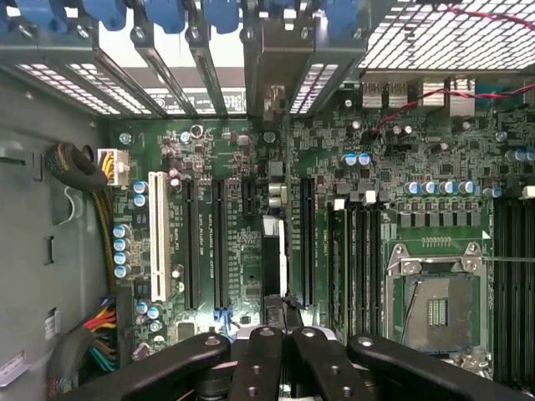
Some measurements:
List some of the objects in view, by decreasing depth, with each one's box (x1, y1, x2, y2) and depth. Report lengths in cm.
1. black RAM slot: [492, 198, 535, 388], 24.1 cm
2. green motherboard: [110, 104, 535, 359], 23.7 cm
3. blue silver capacitor: [506, 148, 527, 162], 23.4 cm
4. black PCIe slot: [300, 178, 316, 307], 23.2 cm
5. blue silver capacitor: [459, 180, 476, 195], 23.1 cm
6. black PCIe slot: [211, 180, 229, 308], 23.1 cm
7. black PCIe slot: [183, 180, 200, 310], 22.9 cm
8. blue silver capacitor: [404, 181, 420, 195], 22.9 cm
9. blue silver capacitor: [135, 300, 150, 315], 22.4 cm
10. blue silver capacitor: [133, 194, 148, 207], 22.3 cm
11. blue silver capacitor: [133, 180, 149, 195], 22.2 cm
12. blue silver capacitor: [114, 264, 131, 279], 22.2 cm
13. blue silver capacitor: [113, 224, 130, 238], 22.1 cm
14. blue silver capacitor: [114, 238, 130, 252], 22.1 cm
15. white PCI slot: [149, 172, 171, 302], 22.0 cm
16. blue plastic clip: [324, 0, 358, 38], 11.4 cm

